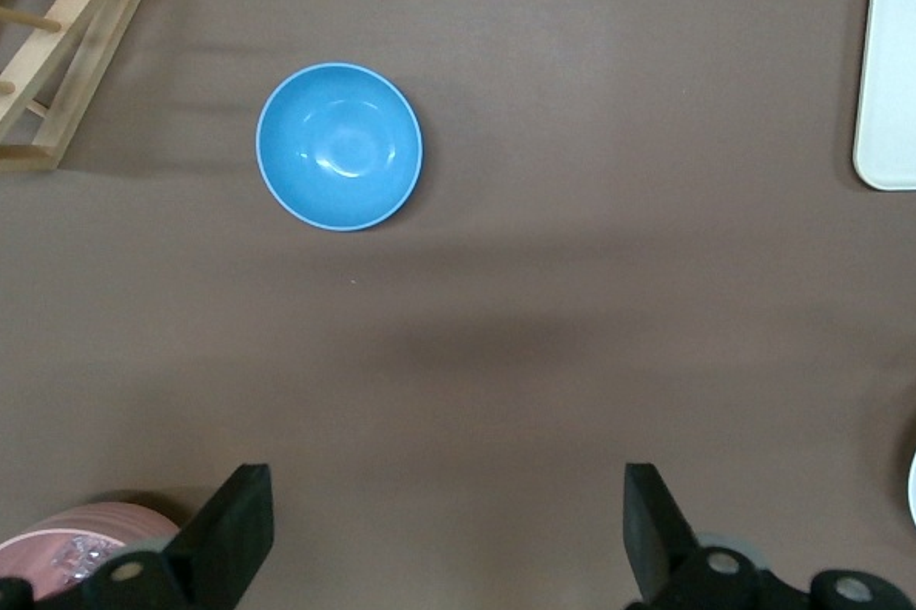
To center the blue bowl seen at (336, 130) on the tool axis, the gripper moves 12.1 centimetres to the left and 13.6 centimetres up.
Depth-wise, along the approach, the blue bowl seen at (336, 130) lies in front of the fingers by 36.4 centimetres.
